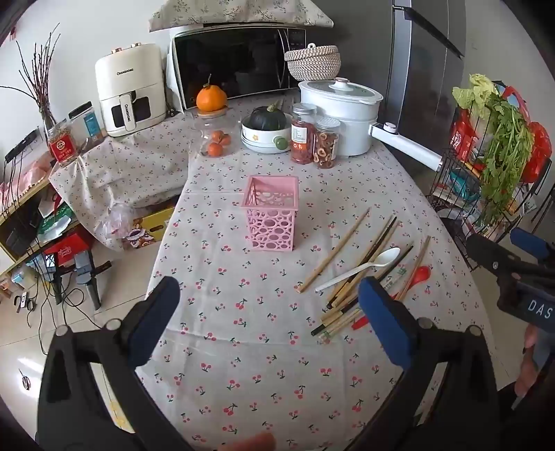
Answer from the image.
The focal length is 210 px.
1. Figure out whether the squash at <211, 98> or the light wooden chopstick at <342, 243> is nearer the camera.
The light wooden chopstick.
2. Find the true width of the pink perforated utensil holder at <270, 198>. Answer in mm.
67 millimeters.
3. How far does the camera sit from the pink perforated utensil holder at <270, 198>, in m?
0.352 meters.
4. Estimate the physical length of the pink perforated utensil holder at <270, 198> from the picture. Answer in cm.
11.9 centimeters.
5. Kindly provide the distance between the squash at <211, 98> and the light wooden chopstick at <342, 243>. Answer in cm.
45.1 centimeters.
